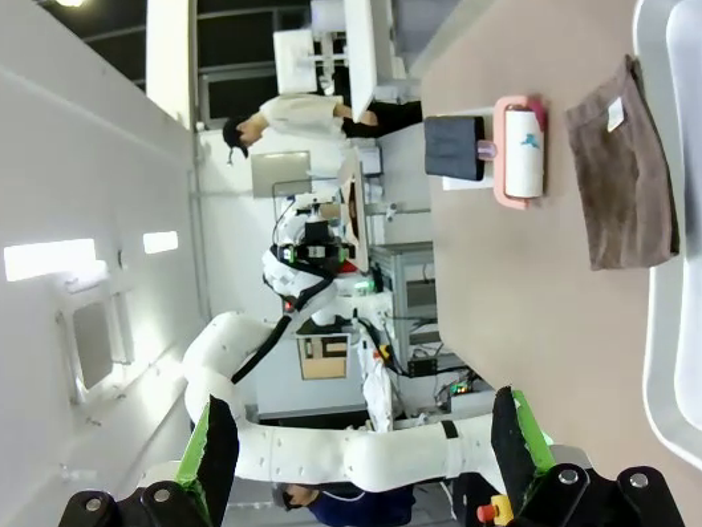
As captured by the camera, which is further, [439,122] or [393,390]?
[393,390]

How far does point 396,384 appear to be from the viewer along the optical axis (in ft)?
7.912

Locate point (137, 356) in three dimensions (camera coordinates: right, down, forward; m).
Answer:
(-1.617, 0.707, 3.386)

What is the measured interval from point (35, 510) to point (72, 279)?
4.530ft

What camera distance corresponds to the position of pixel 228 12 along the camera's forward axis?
17.265 feet

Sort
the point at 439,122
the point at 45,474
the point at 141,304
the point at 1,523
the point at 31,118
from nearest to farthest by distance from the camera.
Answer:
the point at 439,122, the point at 1,523, the point at 45,474, the point at 31,118, the point at 141,304

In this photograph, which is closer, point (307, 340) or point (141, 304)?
point (307, 340)

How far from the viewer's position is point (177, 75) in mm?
4843

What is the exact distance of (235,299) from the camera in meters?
5.455

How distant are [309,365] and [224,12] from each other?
14.606 feet

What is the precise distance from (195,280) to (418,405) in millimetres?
3380

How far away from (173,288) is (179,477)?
15.197ft

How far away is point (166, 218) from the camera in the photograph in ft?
14.491

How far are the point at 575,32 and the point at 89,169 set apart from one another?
3.242m

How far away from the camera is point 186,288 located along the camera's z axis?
4.786 m

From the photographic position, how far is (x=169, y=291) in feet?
14.124

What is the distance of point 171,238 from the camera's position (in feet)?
14.750

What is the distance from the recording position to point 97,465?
247.0 centimetres

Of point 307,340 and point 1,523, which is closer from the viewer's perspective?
point 1,523

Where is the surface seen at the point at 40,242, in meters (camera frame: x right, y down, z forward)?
(-1.691, -0.113, 2.263)

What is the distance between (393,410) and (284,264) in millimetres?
1531

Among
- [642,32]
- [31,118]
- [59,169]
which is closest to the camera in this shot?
[642,32]

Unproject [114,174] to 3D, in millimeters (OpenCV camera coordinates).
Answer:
(-1790, -673, 3335)
